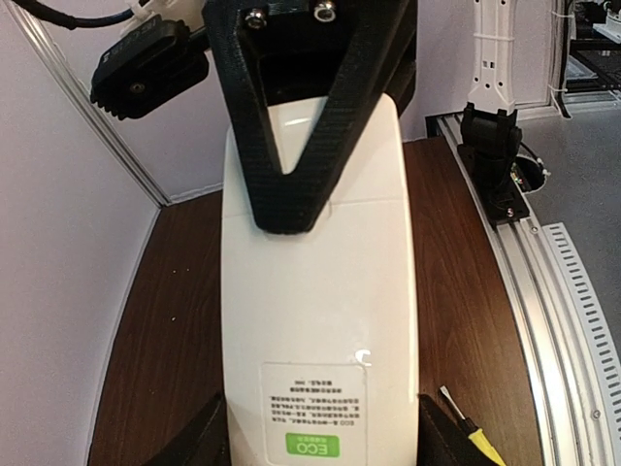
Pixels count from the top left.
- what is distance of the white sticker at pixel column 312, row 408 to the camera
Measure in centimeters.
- about 7.7 centimeters
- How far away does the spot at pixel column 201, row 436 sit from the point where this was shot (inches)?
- about 2.6 inches
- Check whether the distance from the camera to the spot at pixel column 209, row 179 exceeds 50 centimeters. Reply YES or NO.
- YES
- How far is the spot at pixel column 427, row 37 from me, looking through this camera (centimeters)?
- about 51.1 centimeters
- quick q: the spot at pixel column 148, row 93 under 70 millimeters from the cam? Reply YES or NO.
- NO
